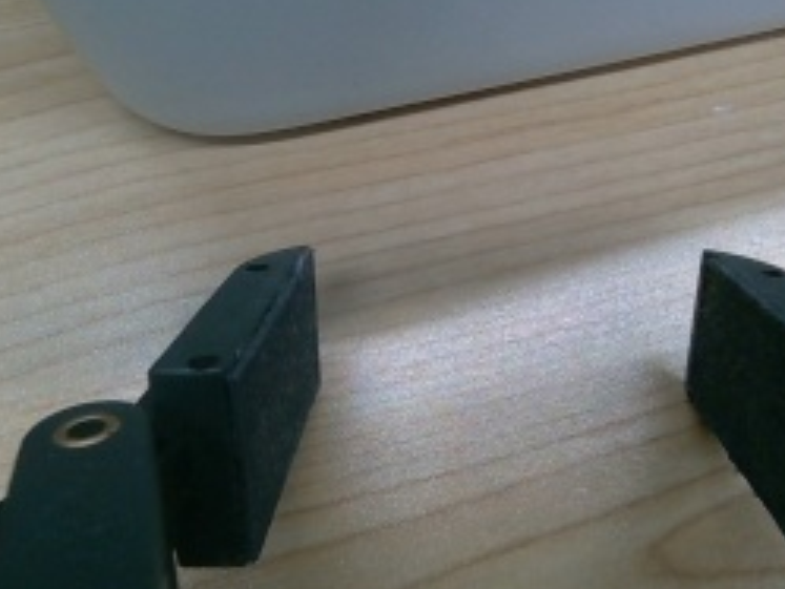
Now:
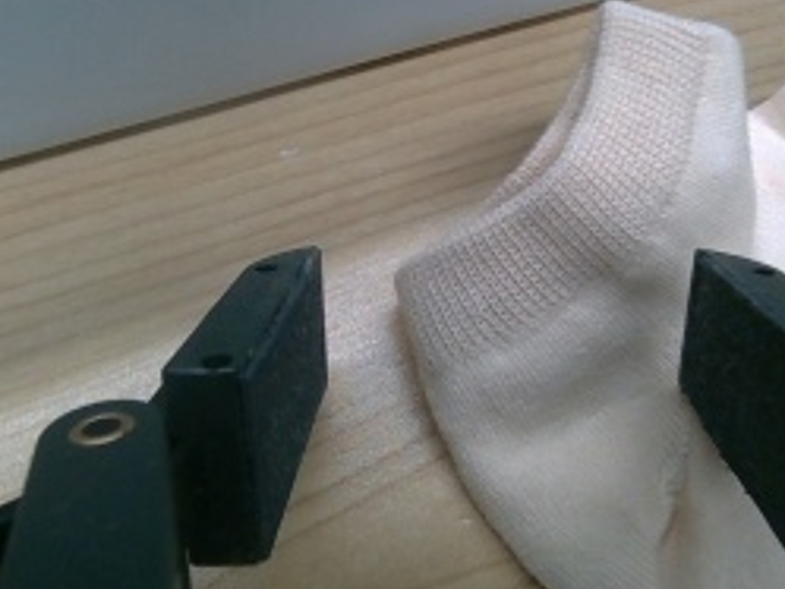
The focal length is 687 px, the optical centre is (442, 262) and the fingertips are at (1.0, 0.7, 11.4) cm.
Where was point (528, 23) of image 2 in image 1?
out of view
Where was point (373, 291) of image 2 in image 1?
out of view
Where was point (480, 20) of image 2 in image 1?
out of view
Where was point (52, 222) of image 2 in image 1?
[513, 153]
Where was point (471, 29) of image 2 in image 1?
out of view
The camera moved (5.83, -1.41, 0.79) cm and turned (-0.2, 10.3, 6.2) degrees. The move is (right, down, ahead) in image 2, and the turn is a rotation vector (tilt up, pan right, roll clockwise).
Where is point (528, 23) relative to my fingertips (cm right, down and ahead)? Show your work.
In image 1: out of view, so can't triangulate
Estimated depth ~ 16.4 cm
Right of the camera = (x - centre x) * depth / focal length = (528 - 442) * 16.4 / 687 = 2.1 cm
Down from the camera = (y - centre y) * depth / focal length = (23 - 262) * 16.4 / 687 = -5.7 cm
From the fingertips = (right, down, depth) - fingertips = (2.1, -5.7, 16.4) - (1.0, 0.7, 11.4) = (1.1, -6.4, 5.0) cm
Between the fingers? no
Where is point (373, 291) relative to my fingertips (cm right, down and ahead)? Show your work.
In image 1: out of view, so can't triangulate
Estimated depth ~ 12.3 cm
Right of the camera = (x - centre x) * depth / focal length = (373 - 442) * 12.3 / 687 = -1.2 cm
Down from the camera = (y - centre y) * depth / focal length = (291 - 262) * 12.3 / 687 = 0.5 cm
From the fingertips = (right, down, depth) - fingertips = (-1.2, 0.5, 12.3) - (1.0, 0.7, 11.4) = (-2.2, -0.2, 0.9) cm
Between the fingers? maybe
